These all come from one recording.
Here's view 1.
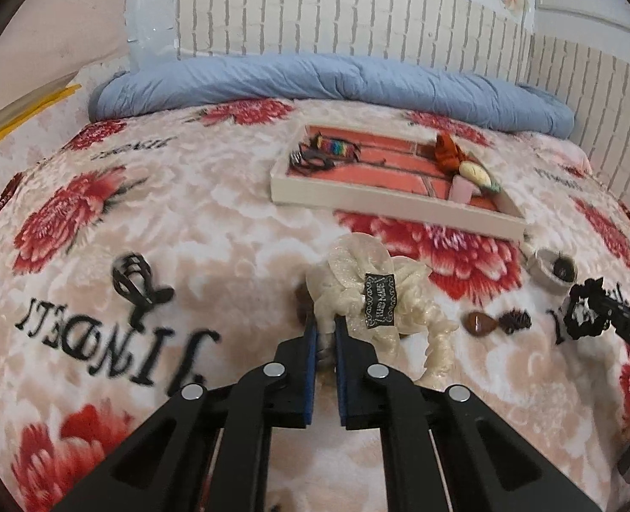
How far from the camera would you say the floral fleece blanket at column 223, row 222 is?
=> 0.262 metres
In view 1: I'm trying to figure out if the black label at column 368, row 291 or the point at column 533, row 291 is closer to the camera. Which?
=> the black label at column 368, row 291
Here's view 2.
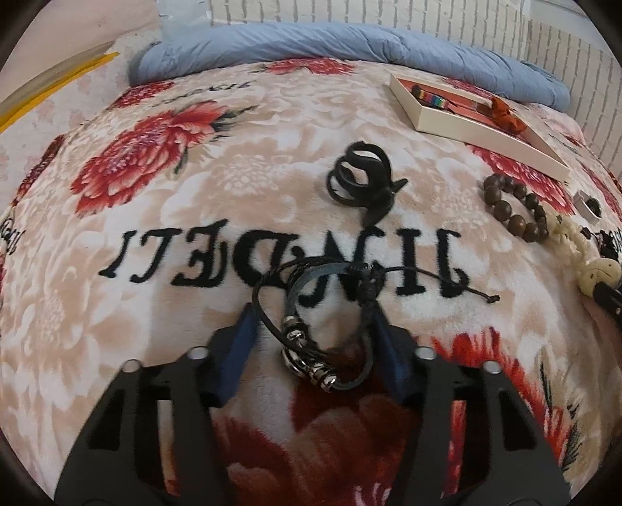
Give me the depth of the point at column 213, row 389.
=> 0.061 metres
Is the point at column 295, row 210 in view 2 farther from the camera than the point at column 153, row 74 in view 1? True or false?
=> false
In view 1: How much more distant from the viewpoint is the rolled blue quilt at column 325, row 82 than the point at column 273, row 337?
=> 0.495 metres
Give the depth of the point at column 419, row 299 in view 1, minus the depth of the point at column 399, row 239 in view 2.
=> -0.037 metres
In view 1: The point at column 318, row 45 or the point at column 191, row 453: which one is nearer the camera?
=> the point at column 191, row 453
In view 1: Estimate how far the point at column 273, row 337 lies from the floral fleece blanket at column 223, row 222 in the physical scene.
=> 0.139 metres
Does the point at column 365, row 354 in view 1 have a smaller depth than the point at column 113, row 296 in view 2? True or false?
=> true
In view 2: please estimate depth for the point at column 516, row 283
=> 0.129 metres
